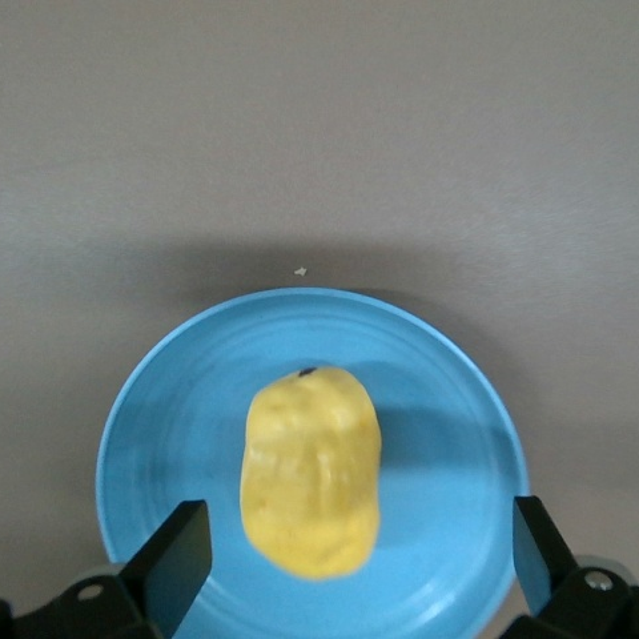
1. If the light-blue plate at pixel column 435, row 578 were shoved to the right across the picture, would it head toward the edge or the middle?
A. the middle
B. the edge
B. the edge
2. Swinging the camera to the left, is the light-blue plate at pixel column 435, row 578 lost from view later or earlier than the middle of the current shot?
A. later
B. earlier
B. earlier
